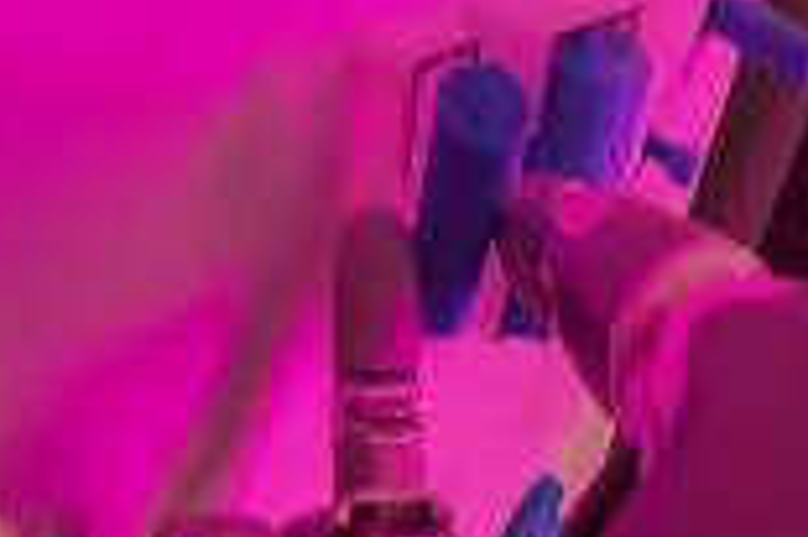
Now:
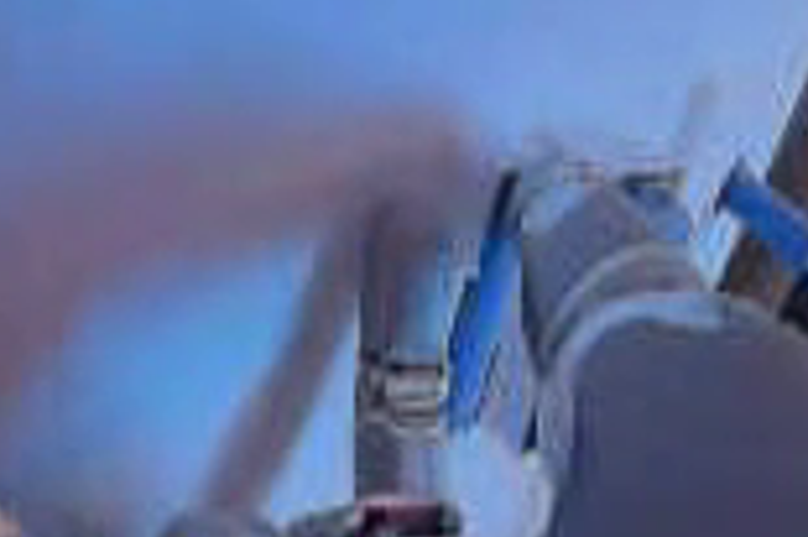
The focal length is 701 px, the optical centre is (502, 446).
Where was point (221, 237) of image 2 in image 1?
[155, 215]
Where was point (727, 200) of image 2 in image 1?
[714, 26]
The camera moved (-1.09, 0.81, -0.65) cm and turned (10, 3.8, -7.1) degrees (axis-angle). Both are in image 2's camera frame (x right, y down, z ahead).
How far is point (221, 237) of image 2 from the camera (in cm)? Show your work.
Same point in image 1: (155, 215)
Lens distortion: too large to triangulate
Estimated depth ≈ 9.7 cm
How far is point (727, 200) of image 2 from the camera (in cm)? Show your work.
Same point in image 1: (714, 26)
Lens distortion: too large to triangulate
Estimated depth ≈ 25.9 cm
